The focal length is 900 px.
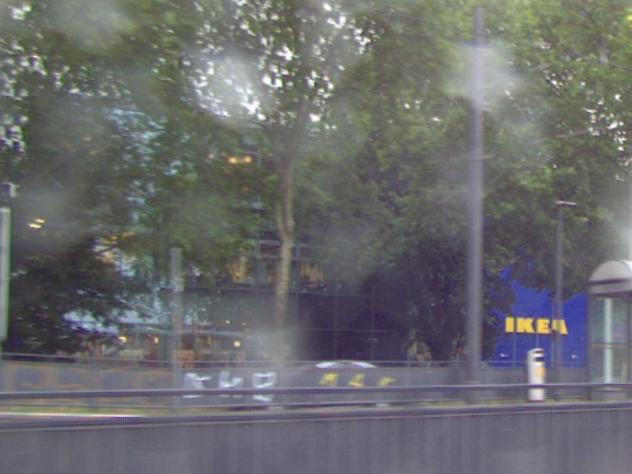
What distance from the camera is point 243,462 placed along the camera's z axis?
4850 mm

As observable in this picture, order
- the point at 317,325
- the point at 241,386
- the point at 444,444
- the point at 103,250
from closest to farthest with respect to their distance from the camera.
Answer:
the point at 444,444 < the point at 241,386 < the point at 103,250 < the point at 317,325

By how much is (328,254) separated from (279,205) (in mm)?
13596

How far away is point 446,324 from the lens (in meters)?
49.3

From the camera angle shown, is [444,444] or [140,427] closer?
[444,444]

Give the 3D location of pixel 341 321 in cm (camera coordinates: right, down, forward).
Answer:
(165, 527, 5938)

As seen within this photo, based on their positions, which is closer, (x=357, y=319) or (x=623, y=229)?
(x=623, y=229)

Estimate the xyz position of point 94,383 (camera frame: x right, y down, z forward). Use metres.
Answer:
(-3.93, 2.56, 17.05)

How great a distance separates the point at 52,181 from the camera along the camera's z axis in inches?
1778

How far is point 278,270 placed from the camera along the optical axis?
102 ft

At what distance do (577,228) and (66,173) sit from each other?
23.8 metres

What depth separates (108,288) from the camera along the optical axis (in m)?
39.7

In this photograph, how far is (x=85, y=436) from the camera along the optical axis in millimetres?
13755

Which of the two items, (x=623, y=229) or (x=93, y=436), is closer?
(x=93, y=436)

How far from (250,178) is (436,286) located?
22.8 metres

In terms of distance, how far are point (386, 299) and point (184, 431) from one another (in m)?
37.9

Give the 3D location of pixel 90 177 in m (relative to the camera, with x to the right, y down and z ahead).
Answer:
(-9.31, -2.30, 41.03)

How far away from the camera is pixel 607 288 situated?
22.1 metres

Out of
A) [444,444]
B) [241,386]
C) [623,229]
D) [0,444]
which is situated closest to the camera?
[444,444]

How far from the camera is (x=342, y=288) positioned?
196 ft

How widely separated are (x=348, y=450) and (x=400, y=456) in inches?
13.0

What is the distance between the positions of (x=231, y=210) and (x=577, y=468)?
24.4 metres

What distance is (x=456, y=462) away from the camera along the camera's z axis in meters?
5.39
